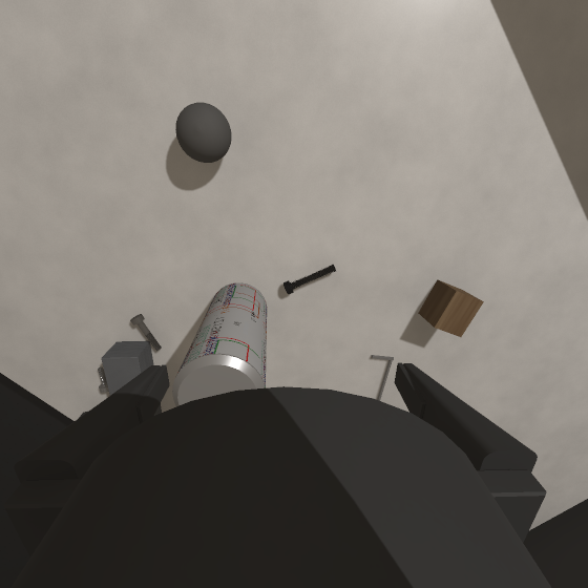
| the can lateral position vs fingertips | Left 1.3 inches |
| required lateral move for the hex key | Right |
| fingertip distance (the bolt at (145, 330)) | 8.8 inches |
